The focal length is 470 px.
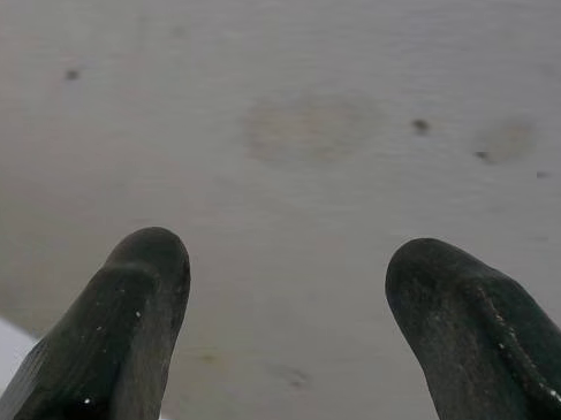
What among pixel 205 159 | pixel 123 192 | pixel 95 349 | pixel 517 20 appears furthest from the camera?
pixel 123 192

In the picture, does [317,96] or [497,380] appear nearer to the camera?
[497,380]

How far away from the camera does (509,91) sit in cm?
23.0

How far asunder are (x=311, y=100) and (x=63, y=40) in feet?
0.612

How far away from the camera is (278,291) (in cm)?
31.4

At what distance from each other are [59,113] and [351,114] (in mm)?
220

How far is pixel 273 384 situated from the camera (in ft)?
1.116

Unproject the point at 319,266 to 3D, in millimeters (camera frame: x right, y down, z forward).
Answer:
(24, 36, 296)

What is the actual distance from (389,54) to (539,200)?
4.12 inches

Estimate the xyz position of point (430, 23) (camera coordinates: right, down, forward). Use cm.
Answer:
(7.3, -9.1, 23.3)

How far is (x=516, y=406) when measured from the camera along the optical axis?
61 mm

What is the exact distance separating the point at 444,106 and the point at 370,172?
0.169ft

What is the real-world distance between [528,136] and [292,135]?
0.404ft

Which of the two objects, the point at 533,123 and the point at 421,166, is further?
the point at 421,166

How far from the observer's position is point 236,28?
27.4cm

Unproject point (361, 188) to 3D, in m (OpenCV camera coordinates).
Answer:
(0.046, -0.012, 0.272)

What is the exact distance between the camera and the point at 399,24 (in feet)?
0.784

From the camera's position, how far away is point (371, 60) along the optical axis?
0.250 metres

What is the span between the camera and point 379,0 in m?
0.239

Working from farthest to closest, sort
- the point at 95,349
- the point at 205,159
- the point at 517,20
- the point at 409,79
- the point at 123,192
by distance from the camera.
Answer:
the point at 123,192, the point at 205,159, the point at 409,79, the point at 517,20, the point at 95,349

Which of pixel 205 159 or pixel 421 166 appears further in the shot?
pixel 205 159

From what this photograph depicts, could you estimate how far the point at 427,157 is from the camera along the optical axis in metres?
0.253

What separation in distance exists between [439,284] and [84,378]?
5.9 cm
